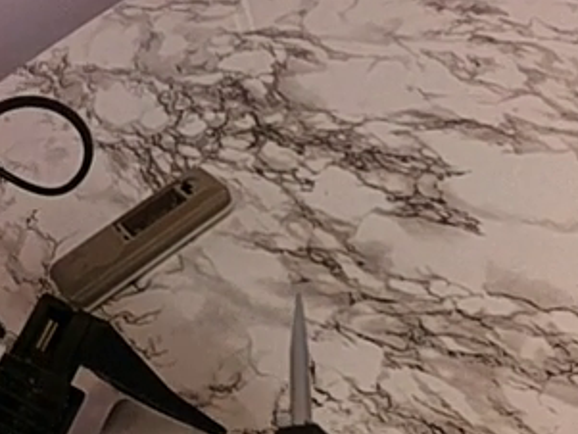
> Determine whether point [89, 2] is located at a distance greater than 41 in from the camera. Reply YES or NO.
NO
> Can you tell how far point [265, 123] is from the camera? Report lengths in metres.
0.525 m
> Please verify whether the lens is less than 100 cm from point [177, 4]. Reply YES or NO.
YES
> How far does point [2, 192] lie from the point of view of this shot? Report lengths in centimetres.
53.3 cm
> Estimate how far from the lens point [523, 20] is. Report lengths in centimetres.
56.7 cm
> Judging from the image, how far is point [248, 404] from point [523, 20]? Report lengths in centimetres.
42.9 cm
